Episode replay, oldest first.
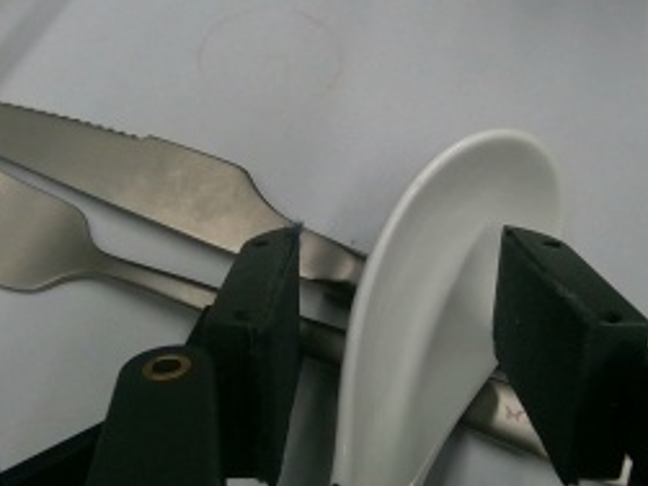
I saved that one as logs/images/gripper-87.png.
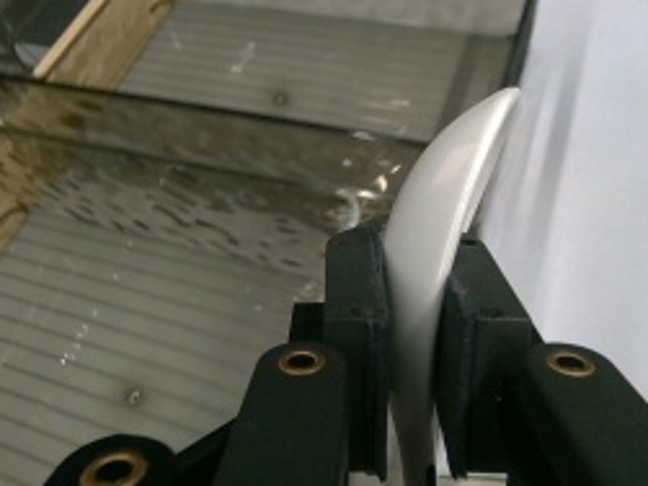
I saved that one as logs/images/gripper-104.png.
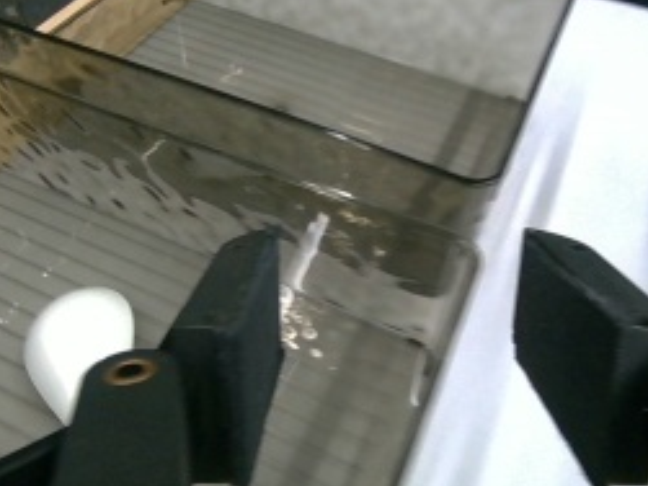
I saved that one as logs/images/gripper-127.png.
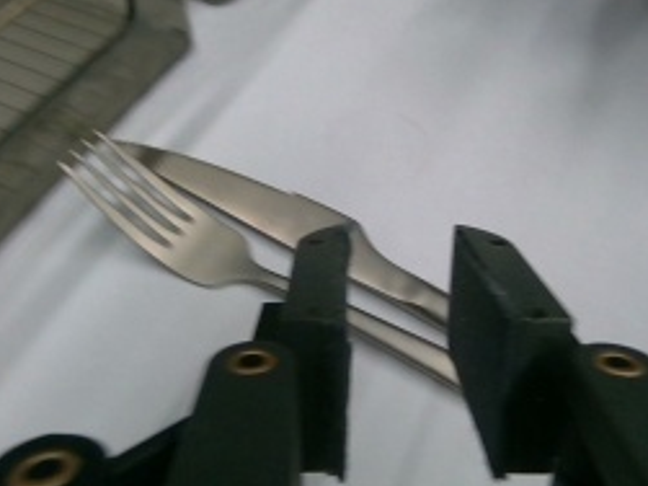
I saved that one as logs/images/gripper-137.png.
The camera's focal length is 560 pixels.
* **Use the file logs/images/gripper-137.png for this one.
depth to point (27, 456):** 0.062 m.
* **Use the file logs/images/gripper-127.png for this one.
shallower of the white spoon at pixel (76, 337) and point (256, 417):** Point (256, 417).
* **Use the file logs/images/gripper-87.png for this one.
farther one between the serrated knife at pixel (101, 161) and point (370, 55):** Point (370, 55).
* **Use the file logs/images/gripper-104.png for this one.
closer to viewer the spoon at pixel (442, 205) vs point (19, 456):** The spoon at pixel (442, 205).
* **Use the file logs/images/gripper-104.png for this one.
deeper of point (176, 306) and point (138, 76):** Point (138, 76).
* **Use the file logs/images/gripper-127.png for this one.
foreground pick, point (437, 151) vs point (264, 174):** Point (264, 174).
